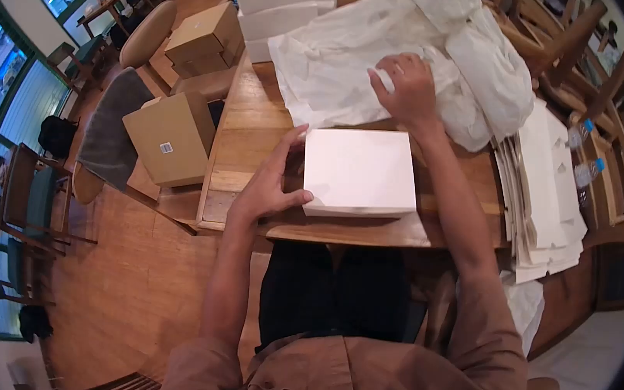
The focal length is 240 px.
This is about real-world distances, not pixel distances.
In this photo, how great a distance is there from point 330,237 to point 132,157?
697mm

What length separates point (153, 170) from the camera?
0.669 meters

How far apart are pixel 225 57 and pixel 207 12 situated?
25.1cm

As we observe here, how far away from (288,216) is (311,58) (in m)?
0.311

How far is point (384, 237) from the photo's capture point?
0.380m

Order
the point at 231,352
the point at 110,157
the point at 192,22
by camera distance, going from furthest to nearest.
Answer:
the point at 192,22 > the point at 110,157 > the point at 231,352

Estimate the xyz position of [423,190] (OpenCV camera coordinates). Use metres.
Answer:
(0.202, -0.008, 0.397)

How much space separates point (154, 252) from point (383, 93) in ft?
4.623

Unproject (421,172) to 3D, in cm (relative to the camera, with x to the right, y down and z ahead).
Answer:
(19.7, -4.0, 39.6)

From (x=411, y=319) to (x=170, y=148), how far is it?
83.2cm

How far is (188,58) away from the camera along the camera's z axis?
31.34 inches

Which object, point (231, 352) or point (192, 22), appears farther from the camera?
point (192, 22)

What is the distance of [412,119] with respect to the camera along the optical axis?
0.333 m

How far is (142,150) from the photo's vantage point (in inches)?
24.47

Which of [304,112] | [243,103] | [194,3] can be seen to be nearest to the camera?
[304,112]

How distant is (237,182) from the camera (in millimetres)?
421

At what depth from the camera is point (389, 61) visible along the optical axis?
1.055 feet

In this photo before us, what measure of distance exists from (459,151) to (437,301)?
1.465ft

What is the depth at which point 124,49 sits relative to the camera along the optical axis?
56.5 cm

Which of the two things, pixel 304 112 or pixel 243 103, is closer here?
pixel 304 112

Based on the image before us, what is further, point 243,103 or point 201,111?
point 201,111

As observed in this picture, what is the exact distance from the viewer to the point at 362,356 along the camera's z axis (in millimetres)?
290

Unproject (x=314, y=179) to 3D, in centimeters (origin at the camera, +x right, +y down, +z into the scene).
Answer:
(0.4, -2.1, 33.5)
